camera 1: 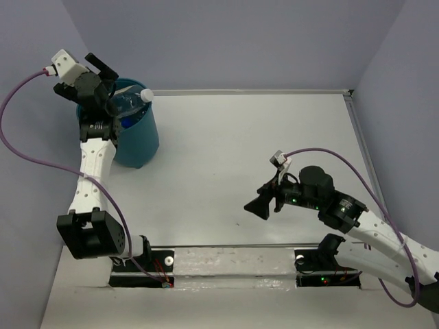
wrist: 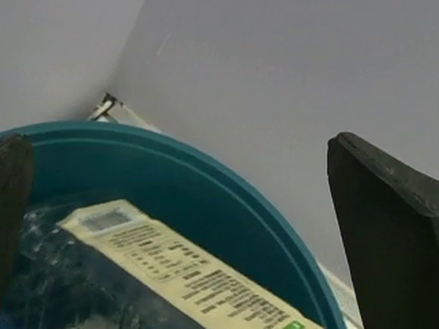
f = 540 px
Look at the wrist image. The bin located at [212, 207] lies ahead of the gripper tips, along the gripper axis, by 2.6 inches.
